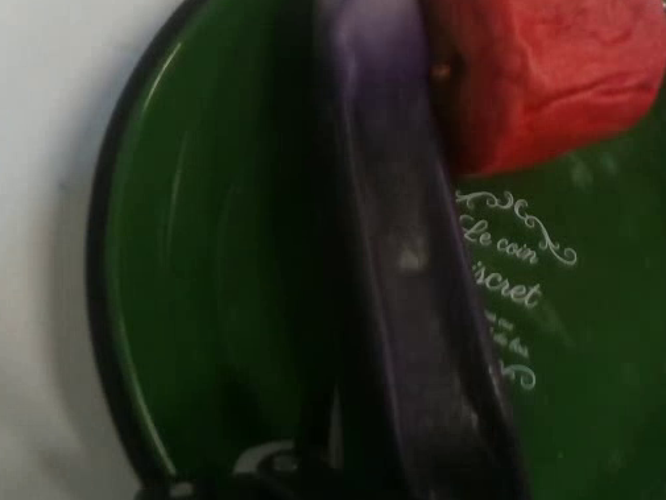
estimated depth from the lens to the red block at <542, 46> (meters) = 0.20
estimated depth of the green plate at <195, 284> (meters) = 0.22
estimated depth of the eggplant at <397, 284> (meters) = 0.18
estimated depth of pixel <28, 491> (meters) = 0.21
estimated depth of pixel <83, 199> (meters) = 0.23
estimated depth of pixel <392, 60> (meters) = 0.21
